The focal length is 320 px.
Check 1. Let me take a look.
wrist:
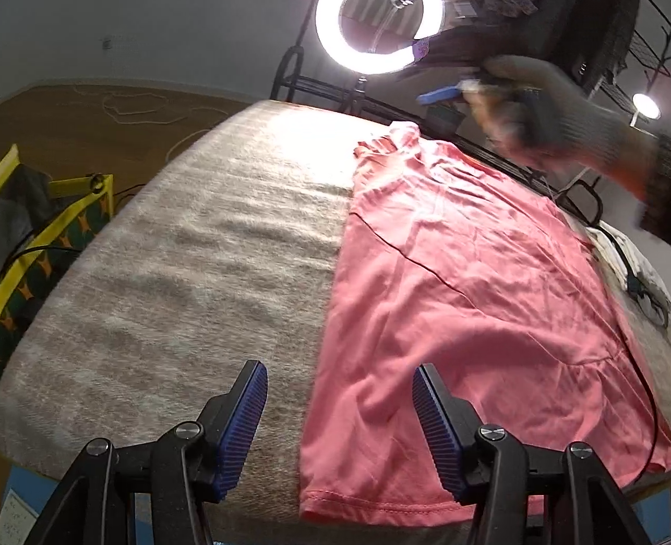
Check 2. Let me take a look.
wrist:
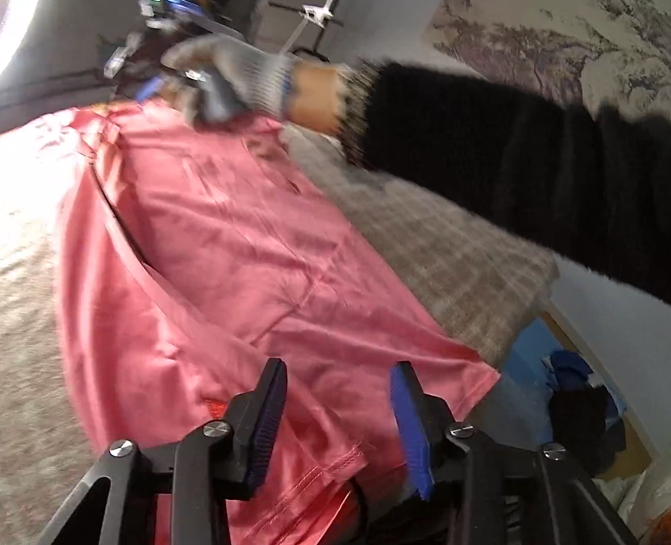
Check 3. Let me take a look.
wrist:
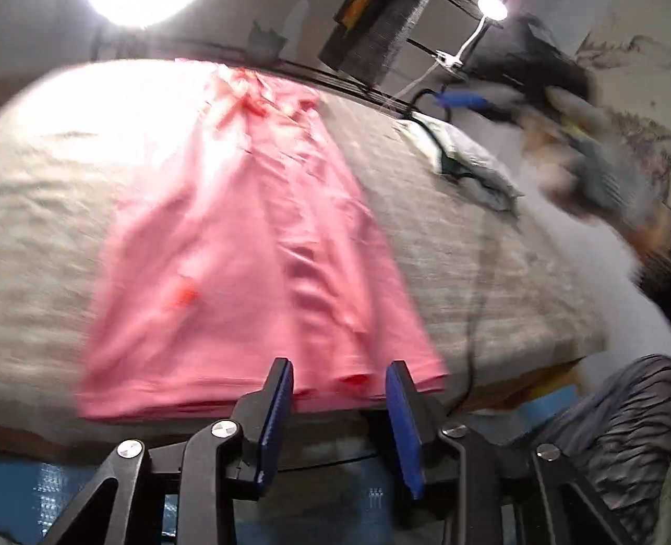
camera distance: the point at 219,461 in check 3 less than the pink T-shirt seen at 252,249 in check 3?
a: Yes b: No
a
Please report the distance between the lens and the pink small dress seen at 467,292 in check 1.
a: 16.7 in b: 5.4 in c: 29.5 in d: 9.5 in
d
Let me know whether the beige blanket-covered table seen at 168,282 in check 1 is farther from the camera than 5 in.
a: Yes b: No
a
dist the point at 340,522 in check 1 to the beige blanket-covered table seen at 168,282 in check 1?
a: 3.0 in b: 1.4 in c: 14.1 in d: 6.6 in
d
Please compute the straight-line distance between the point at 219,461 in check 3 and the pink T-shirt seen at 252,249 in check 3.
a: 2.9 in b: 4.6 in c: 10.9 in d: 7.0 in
d
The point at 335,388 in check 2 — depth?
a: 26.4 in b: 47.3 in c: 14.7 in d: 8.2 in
d
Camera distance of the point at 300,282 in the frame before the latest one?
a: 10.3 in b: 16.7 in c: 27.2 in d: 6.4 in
a
